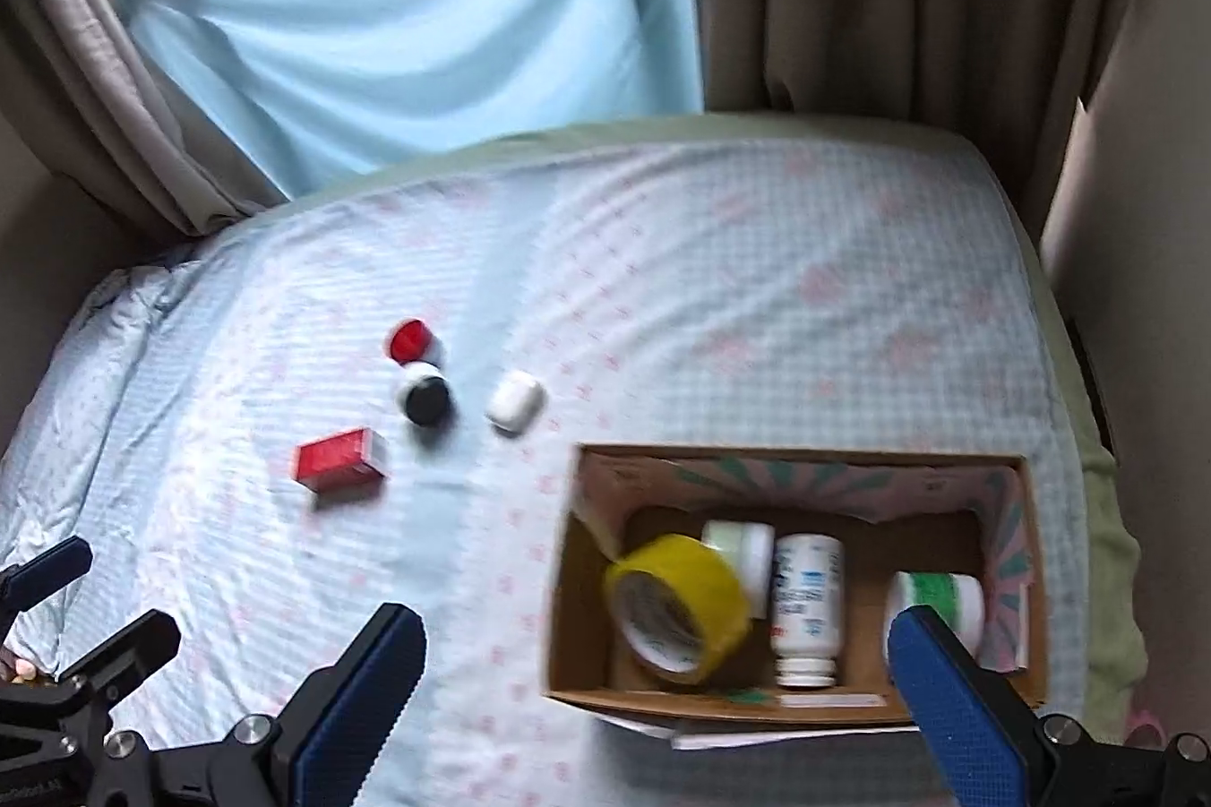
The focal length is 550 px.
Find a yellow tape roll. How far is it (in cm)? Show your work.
Pixel: (689, 588)
Edges: (643, 544), (717, 671)
Apparent size = √((717 − 643)² + (671 − 544)²) = 147 px
Real size ≈ 9.7 cm
Depth = focal length × real size / apparent size = 550 × 9.7 / 147 = 36.3 cm
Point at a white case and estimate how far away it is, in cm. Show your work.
Pixel: (514, 401)
Edges: (500, 432), (531, 375)
Apparent size = √((531 − 500)² + (432 − 375)²) = 65 px
Real size ≈ 6.1 cm
Depth = focal length × real size / apparent size = 550 × 6.1 / 65 = 51.6 cm
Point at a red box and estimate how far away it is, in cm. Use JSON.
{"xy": [339, 458], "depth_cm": 49.5}
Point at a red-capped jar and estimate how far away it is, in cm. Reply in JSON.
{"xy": [411, 341], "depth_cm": 54.0}
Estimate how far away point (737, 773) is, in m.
0.35
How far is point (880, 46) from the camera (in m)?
0.56
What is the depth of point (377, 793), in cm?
37.7
